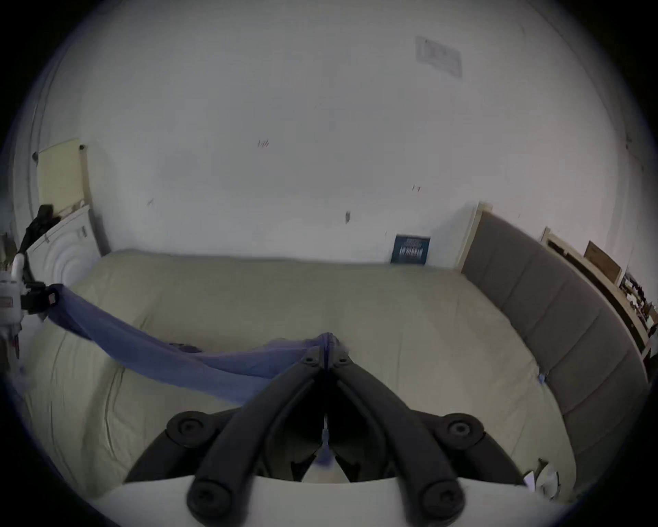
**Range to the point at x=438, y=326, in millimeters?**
481mm.

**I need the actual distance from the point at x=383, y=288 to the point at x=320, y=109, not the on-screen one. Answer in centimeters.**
66.9cm.

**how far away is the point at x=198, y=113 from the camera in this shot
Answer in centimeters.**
50.5cm.

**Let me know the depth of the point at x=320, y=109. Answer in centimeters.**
55.0cm.

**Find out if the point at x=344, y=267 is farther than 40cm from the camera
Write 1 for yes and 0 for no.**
1

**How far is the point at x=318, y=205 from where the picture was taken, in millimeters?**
739mm.

